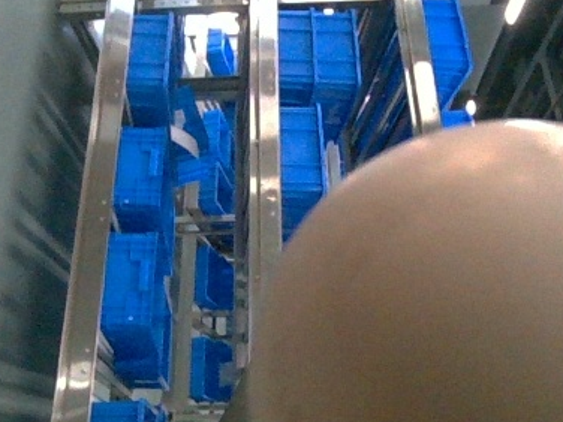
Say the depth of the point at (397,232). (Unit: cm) 7.3 cm
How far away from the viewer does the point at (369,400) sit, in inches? 2.7 in
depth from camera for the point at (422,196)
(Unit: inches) 2.9 in
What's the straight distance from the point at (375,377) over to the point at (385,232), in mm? 17 mm
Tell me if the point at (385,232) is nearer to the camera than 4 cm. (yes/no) no
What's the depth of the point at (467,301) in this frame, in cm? 6.6 cm
